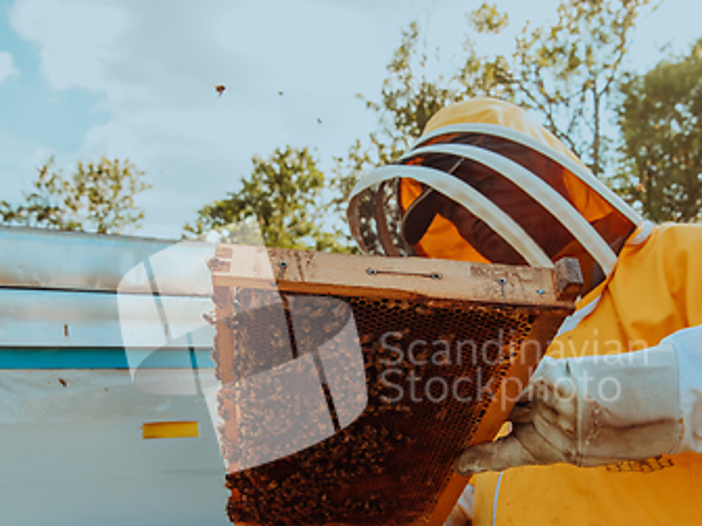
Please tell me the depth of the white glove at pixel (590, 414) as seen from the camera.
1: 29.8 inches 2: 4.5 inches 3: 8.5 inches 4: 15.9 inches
1
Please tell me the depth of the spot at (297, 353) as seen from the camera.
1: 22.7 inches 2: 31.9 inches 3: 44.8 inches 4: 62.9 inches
2
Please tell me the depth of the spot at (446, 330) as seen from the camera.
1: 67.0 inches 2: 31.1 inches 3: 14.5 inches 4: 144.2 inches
2
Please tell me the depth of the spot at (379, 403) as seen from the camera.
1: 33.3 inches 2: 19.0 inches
1
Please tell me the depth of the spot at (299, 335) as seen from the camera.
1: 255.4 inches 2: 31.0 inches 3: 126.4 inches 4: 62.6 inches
2
